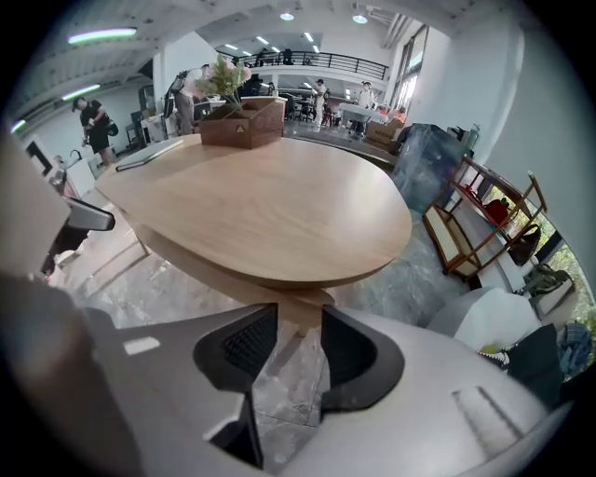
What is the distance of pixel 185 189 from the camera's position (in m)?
0.151

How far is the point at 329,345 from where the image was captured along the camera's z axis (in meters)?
0.085

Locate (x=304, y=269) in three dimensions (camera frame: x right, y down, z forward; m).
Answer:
(0.003, 0.024, 0.097)

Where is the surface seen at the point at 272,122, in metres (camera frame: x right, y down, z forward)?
(-0.074, -0.303, 0.311)

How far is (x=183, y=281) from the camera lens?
0.468 m

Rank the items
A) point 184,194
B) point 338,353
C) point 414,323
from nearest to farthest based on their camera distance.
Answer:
point 338,353 < point 184,194 < point 414,323

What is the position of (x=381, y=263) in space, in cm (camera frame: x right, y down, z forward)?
(7.0, 2.4, 10.9)

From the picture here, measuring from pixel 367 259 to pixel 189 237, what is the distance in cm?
15.5

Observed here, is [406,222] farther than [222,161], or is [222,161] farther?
[222,161]

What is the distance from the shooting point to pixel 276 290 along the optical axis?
0.335ft

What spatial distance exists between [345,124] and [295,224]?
4504mm

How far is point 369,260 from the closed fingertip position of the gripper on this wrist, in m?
0.073

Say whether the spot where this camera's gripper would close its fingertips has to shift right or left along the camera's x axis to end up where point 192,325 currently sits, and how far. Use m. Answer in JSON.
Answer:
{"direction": "left", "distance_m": 0.047}

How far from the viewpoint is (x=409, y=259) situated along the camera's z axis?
70.3cm

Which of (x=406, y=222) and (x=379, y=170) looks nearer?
(x=406, y=222)

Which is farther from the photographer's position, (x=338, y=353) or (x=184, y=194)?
(x=184, y=194)

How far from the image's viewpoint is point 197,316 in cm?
39.7

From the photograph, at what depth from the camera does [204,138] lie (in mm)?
303

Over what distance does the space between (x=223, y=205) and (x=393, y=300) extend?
709mm

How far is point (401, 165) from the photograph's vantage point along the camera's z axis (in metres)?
1.179

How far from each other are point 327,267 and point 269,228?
5.9cm

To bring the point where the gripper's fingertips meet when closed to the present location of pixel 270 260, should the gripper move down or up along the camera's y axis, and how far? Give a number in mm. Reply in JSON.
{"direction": "up", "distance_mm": 35}

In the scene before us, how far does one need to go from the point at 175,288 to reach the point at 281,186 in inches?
24.29

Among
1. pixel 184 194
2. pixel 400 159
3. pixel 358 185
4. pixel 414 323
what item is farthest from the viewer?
pixel 400 159

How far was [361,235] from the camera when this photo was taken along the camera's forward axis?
0.130 meters

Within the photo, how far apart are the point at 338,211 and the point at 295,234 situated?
0.207 ft

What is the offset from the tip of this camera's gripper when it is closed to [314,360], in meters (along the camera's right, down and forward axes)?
(0.053, 0.346, 0.255)
